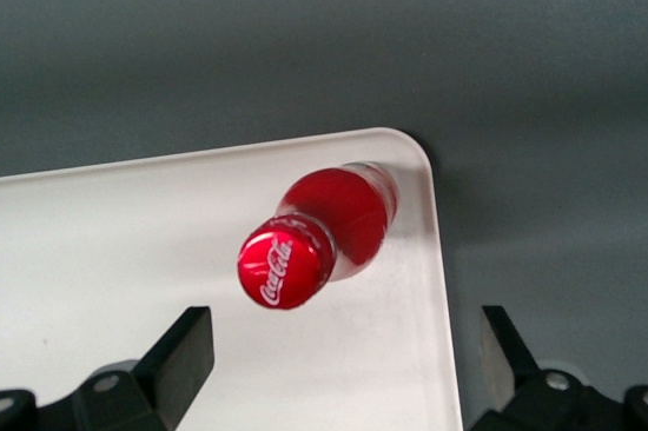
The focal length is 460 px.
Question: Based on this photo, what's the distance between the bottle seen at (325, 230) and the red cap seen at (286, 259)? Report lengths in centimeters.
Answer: ~1.9 centimetres

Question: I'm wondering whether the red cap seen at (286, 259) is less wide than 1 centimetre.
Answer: no

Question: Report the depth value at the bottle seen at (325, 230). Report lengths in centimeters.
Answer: ~15.7 centimetres

